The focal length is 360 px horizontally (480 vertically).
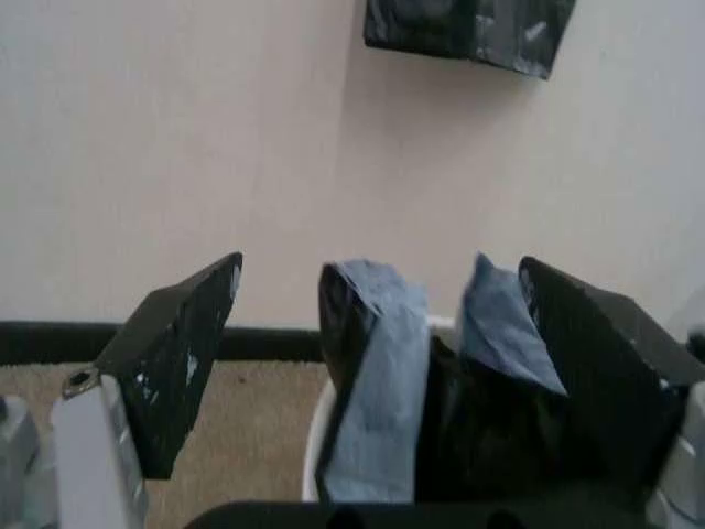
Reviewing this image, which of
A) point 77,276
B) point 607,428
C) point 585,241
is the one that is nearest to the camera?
point 607,428

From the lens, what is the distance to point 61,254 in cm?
44.3

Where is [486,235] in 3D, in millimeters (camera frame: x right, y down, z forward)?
(219, -38, 577)

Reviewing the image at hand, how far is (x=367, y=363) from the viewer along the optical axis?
17.4cm

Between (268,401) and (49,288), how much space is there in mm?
311

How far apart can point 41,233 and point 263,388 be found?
323 millimetres

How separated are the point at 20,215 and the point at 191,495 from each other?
0.319 metres

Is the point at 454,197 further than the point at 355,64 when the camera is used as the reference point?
Yes

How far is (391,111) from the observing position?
454 millimetres

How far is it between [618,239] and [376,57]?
1.736ft

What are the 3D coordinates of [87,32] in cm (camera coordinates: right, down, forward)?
(-26.0, -17.3, 34.9)

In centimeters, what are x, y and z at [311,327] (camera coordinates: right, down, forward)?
(-6.5, 7.5, 58.8)

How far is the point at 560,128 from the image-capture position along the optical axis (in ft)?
1.688

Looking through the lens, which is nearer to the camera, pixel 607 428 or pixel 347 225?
pixel 607 428

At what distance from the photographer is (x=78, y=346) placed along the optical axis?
49.8 cm

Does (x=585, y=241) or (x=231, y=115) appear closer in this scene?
(x=231, y=115)

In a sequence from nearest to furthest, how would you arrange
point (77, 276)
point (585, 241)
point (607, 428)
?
point (607, 428) → point (77, 276) → point (585, 241)

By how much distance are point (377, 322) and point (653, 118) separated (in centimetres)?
60.9

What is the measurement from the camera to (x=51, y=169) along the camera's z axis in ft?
1.304

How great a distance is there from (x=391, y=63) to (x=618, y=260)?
0.548 metres

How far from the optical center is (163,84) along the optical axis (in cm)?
38.4

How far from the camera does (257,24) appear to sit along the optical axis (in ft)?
1.238

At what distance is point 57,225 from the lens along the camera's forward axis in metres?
0.426
